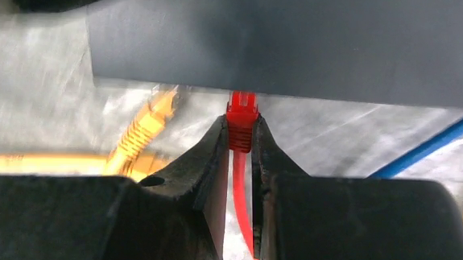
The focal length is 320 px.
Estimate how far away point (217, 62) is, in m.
0.115
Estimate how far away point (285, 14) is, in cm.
10.3
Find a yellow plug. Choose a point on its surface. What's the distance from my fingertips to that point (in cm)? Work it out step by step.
Where the fingertips would meet: at (240, 123), depth ≈ 14.9 cm
Yellow plug: at (148, 123), depth ≈ 14.7 cm
Ahead = object depth - fingertip depth = 14.7 - 14.9 = -0.2 cm
Right of the fingertips ≈ -4.3 cm
Down from the fingertips ≈ 0.0 cm
Total distance = sqrt(ahead^2 + right^2 + down^2) = sqrt((-0.2)^2 + (-4.3)^2 + 0.0^2) = 4.3 cm
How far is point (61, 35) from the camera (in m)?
0.135
